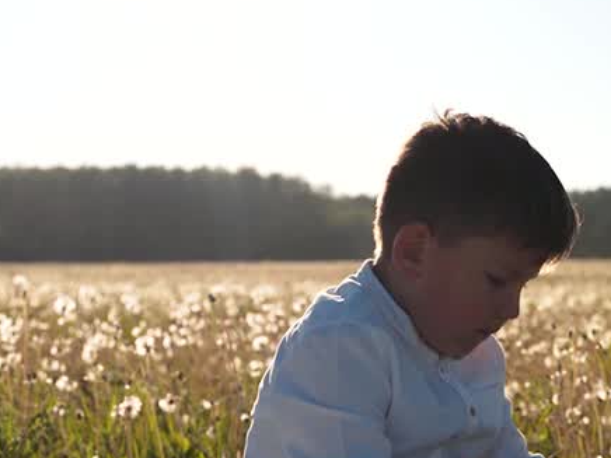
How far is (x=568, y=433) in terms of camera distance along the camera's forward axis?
14.2ft

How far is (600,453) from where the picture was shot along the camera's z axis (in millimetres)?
4011

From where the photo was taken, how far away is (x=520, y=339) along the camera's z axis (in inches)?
286

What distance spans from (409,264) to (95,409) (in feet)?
9.70

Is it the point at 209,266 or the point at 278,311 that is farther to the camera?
the point at 209,266

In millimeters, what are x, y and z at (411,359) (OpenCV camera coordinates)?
(259, 318, 3062)

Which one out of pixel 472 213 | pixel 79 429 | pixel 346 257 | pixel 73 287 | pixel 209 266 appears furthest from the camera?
pixel 346 257

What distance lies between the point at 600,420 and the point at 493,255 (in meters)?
1.52

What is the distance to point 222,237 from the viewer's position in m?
72.3

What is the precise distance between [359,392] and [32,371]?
3.35 meters

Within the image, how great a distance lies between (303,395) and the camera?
2880mm

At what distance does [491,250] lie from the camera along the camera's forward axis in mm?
2851

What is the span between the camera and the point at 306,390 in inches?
114

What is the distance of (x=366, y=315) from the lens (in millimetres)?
2992

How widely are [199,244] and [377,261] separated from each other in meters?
68.1

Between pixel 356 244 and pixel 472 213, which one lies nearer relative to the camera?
pixel 472 213

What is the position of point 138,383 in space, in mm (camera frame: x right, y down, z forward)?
(-725, 678, 5673)

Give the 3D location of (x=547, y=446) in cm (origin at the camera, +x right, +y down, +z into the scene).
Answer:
(90, 81, 464)

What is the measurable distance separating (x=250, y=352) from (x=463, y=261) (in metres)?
3.85

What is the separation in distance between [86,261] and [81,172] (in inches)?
646

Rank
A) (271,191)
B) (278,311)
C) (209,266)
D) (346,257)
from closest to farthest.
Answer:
(278,311) < (209,266) < (346,257) < (271,191)

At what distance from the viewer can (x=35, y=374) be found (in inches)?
233

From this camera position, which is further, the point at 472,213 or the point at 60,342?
the point at 60,342
